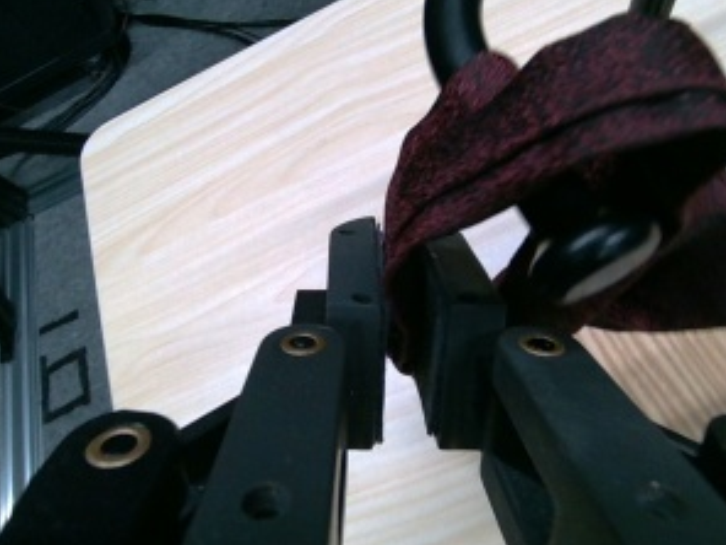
Input: how far away is the spot at 23,62 from the camera in this shot
(Unit: centimetres)
Output: 119.3
Input: How far away does the spot at 673,403 sit from the point where this was shot? (Unit: centimetres)
Output: 20.2
Input: Verify: the spot at 180,317 has smaller depth from the camera than the spot at 91,111. Yes or no?
Output: yes
Input: Find the difference in distance from the camera, the spot at 25,344 versus the spot at 469,418. (Unit: centimetres)
Output: 98.6
Input: Distance of the spot at 513,11 from camera < 13 cm? Yes or no?
Output: no
